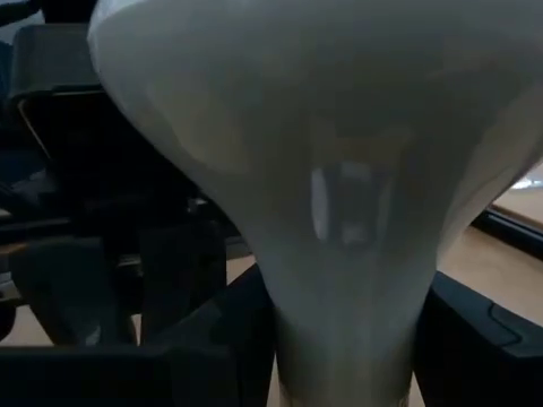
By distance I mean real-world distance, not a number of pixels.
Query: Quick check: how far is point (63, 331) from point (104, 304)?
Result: About 14 mm, straight-line.
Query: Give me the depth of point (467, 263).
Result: Depth: 321 mm.
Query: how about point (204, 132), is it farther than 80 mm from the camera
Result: No
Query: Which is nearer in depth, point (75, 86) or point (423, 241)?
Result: That would be point (423, 241).
